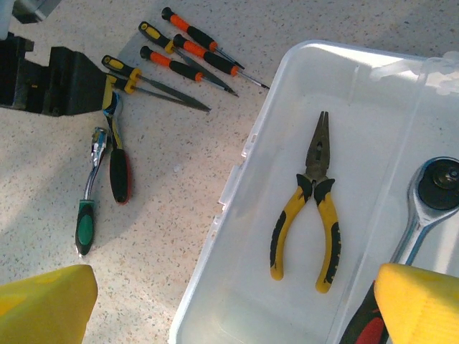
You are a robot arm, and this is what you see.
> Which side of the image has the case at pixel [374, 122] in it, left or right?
right
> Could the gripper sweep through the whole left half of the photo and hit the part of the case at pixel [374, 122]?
no
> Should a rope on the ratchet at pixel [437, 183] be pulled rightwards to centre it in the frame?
no
